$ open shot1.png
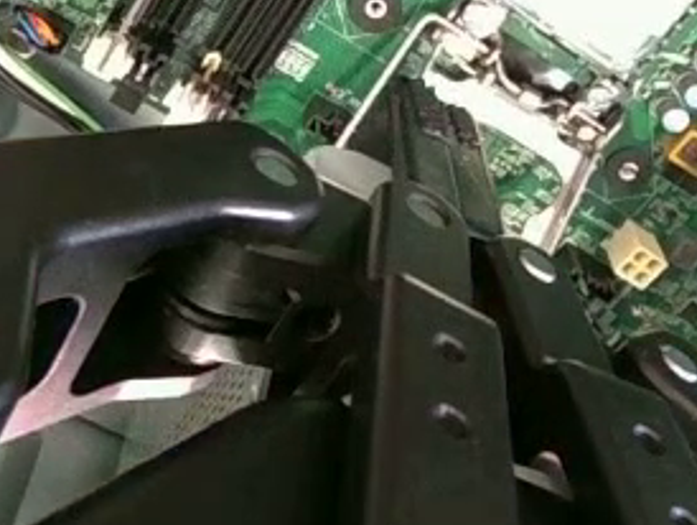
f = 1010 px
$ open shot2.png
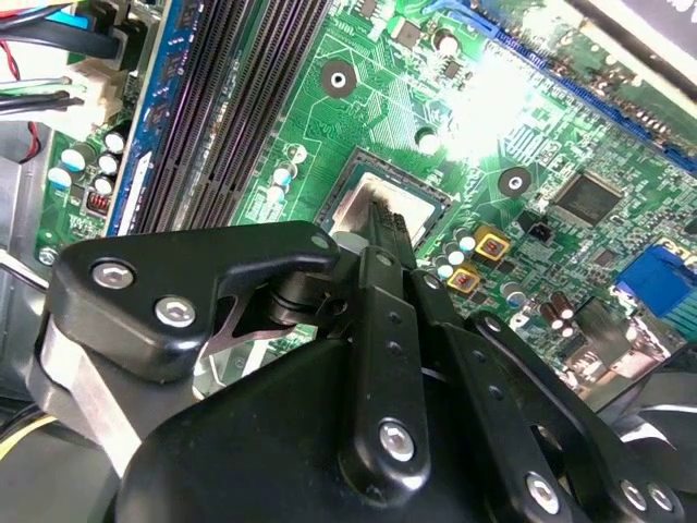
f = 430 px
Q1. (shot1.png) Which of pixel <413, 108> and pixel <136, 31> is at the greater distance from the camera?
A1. pixel <136, 31>

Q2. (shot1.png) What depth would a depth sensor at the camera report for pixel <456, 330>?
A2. around 0.098 meters

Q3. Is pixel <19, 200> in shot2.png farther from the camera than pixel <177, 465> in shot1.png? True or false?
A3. true

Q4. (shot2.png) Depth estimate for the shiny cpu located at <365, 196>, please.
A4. around 0.160 meters

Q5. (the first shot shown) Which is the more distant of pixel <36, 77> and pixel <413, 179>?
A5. pixel <36, 77>

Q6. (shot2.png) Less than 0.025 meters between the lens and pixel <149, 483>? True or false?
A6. false

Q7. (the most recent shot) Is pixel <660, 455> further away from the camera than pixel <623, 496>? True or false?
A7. true

